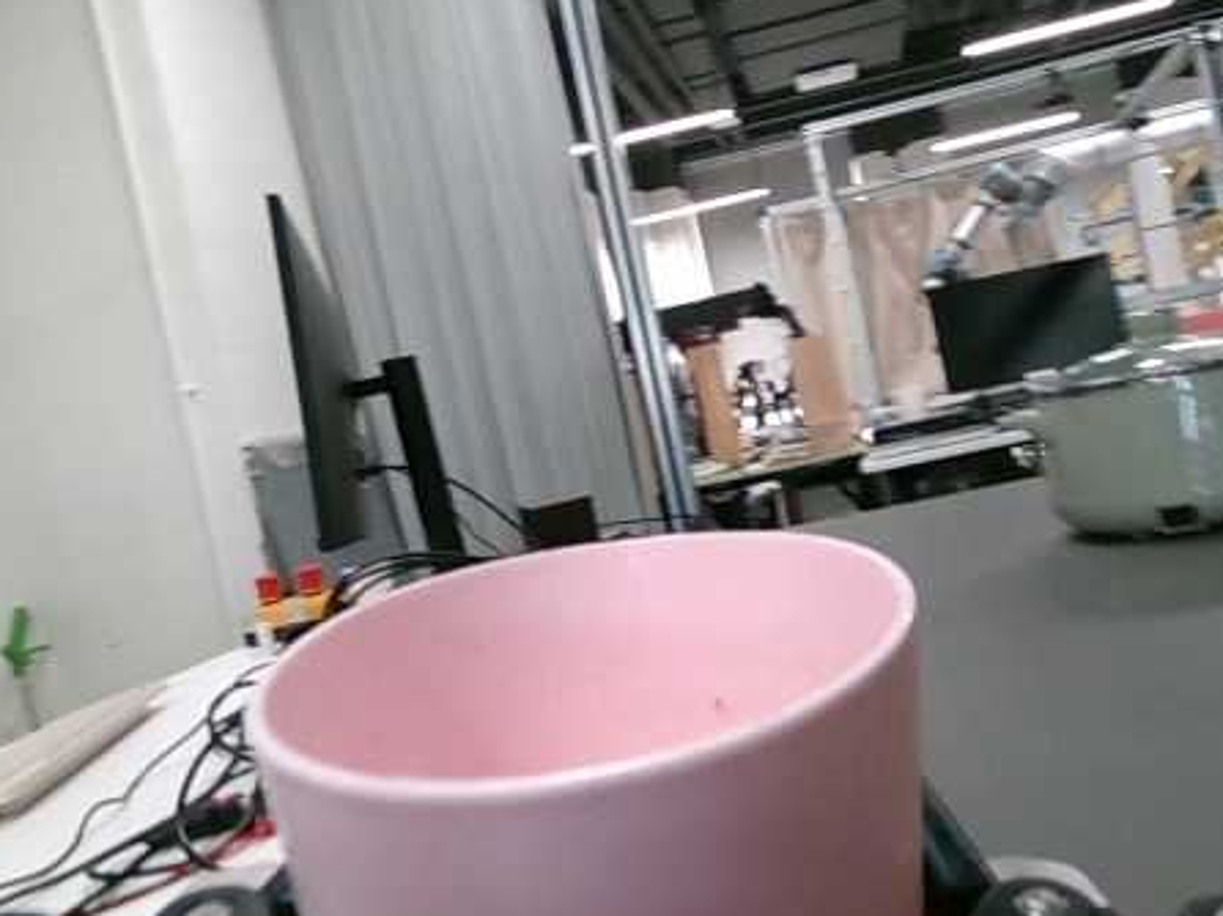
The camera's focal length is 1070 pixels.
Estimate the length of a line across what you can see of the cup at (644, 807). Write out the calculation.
True size ≈ 6.1 cm
Edge pixels: (275, 807), (919, 807)
Apparent size = 919 - 275 = 644 px
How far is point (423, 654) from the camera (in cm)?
13.3
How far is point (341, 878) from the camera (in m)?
0.09
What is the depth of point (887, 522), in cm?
142.5
